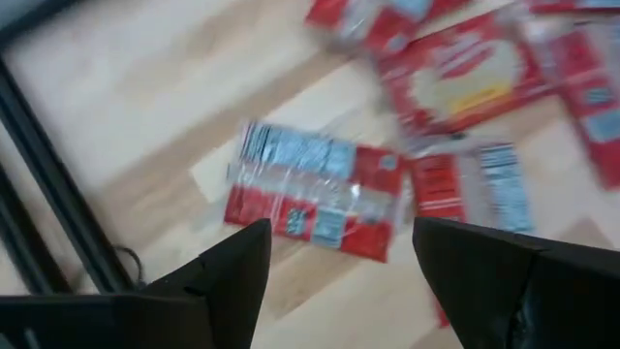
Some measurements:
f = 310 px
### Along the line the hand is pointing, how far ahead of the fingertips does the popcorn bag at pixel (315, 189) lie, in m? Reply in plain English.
Around 0.188 metres to go.

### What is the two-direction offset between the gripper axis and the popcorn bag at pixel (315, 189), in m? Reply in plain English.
The gripper should go 0.008 metres to the left and 0.060 metres down.

